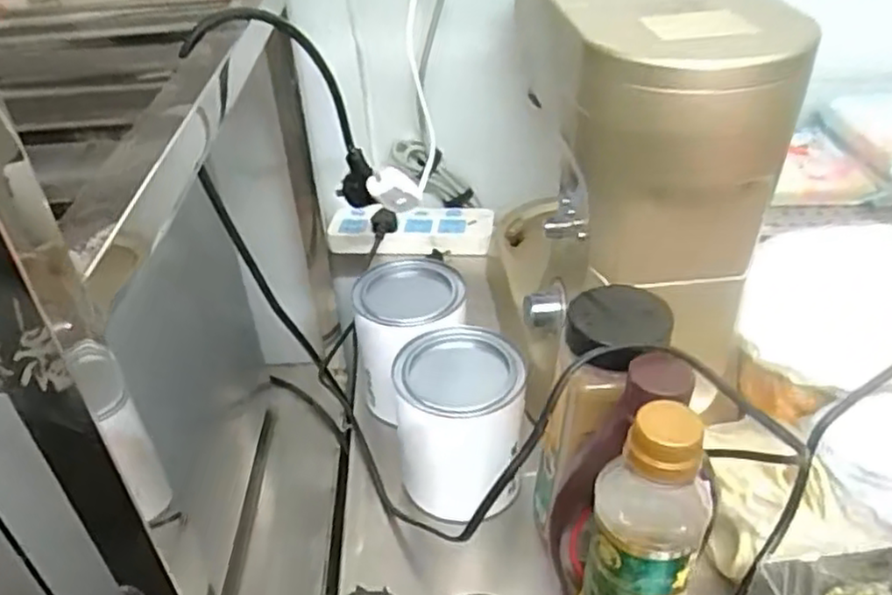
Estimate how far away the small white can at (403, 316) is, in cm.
63.9
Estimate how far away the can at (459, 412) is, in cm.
55.8
